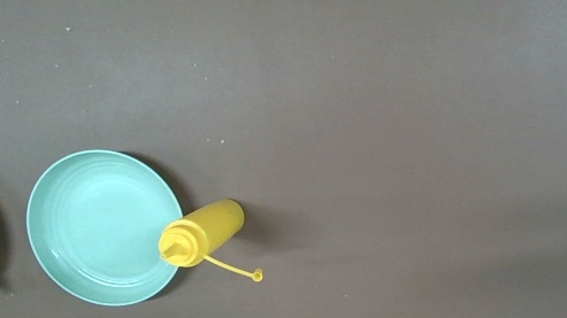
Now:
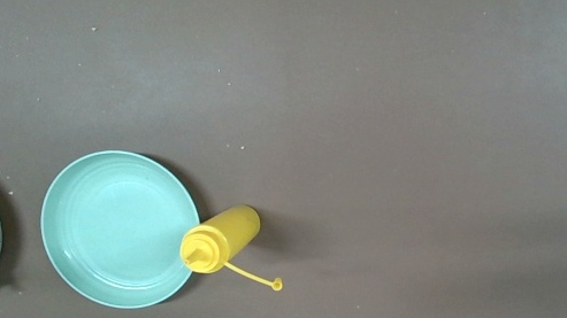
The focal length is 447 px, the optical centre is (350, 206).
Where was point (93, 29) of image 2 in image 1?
[68, 29]
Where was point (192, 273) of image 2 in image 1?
[178, 269]
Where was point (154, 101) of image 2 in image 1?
[133, 99]
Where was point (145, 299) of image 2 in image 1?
[134, 295]
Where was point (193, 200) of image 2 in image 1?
[176, 195]
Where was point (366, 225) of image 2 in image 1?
[349, 214]
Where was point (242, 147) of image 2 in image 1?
[222, 141]
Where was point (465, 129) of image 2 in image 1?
[444, 113]
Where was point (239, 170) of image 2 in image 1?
[221, 164]
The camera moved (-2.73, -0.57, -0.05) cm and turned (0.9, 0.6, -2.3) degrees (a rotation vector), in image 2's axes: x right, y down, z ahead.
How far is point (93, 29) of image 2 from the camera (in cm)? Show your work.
In image 1: (68, 29)
Lens distortion: small
Without the rotation = (68, 29) rotated by (-0.9, -0.6, 2.3) degrees = (70, 25)
Shift in x = 70 - 93 = -23 px
Pixels from centre = 70 - 350 = -280 px
Depth = (focal length × move right - pixels from centre × move ahead) / shift = (447 × (-2.73) - (-280) × (-0.05)) / (-23) = (-1220.31 - 14) / (-23) = -1234.31 / (-23) = 53.7 cm
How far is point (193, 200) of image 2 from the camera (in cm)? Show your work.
In image 1: (176, 195)
Lens distortion: small
Without the rotation = (176, 195) rotated by (-0.9, -0.6, 2.3) degrees = (171, 195)
Shift in x = 171 - 193 = -22 px
Pixels from centre = 171 - 350 = -179 px
Depth = (focal length × move right - pixels from centre × move ahead) / shift = (447 × (-2.73) - (-179) × (-0.05)) / (-22) = (-1220.31 - 8.95) / (-22) = -1229.26 / (-22) = 55.9 cm
